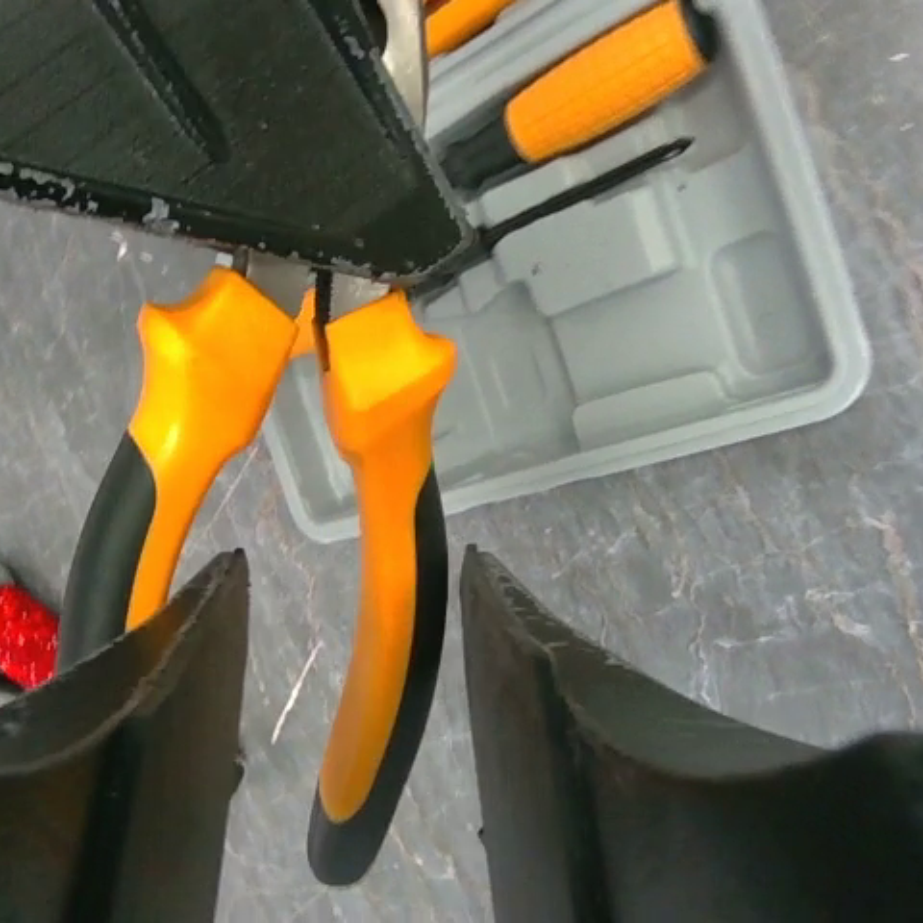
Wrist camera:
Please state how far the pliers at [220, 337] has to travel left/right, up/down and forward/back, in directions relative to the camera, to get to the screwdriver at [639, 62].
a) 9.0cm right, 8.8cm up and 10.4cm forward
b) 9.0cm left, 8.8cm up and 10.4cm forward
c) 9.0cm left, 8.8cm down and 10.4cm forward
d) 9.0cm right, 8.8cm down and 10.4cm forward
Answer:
a) 9.0cm right, 8.8cm up and 10.4cm forward
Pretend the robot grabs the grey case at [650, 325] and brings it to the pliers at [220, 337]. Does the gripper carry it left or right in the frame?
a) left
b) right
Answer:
a) left
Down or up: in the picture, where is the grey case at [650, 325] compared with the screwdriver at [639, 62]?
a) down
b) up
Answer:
a) down
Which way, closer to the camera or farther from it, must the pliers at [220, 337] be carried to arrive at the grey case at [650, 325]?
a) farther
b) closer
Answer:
a) farther
